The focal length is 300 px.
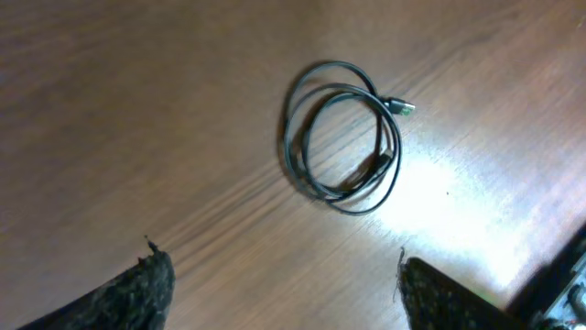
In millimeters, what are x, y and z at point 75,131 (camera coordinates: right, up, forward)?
(-144, 22, 194)

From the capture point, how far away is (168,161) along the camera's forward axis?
21.7cm

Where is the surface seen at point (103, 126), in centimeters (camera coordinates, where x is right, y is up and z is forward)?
(-12.8, 2.6, 20.0)

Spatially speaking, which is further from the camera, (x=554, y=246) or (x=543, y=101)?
(x=554, y=246)

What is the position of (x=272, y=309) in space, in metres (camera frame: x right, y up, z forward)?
(-0.018, -0.126, 0.259)

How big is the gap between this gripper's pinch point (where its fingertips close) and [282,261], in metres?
0.17

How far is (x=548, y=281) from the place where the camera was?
393mm

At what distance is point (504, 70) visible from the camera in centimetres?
33.1

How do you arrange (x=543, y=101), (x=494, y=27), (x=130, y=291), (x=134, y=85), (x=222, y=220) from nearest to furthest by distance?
(x=130, y=291) < (x=134, y=85) < (x=222, y=220) < (x=494, y=27) < (x=543, y=101)

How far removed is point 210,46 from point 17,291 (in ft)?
0.69

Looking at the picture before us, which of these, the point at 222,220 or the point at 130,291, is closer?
the point at 130,291

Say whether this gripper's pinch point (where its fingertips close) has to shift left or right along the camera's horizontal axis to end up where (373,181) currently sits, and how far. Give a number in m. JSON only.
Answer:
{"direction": "right", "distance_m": 0.073}

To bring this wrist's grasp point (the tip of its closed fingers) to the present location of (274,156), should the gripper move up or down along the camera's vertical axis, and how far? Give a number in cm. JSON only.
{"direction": "up", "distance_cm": 4.1}

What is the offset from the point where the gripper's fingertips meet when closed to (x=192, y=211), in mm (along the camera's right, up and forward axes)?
(-76, -1, 131)

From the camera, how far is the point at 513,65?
13.20 inches

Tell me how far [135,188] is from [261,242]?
0.346ft

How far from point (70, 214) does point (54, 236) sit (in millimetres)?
17

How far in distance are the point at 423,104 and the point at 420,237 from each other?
0.14 metres

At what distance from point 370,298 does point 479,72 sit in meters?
0.26

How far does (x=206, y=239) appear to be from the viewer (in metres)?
0.23

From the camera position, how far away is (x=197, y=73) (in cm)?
21.8

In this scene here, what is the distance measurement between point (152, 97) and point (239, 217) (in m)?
0.11

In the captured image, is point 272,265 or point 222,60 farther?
point 272,265

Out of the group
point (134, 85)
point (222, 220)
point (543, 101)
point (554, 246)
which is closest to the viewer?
point (134, 85)

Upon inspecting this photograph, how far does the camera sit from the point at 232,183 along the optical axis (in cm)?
23.5

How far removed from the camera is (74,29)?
0.19m

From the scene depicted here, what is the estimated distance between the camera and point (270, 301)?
257mm
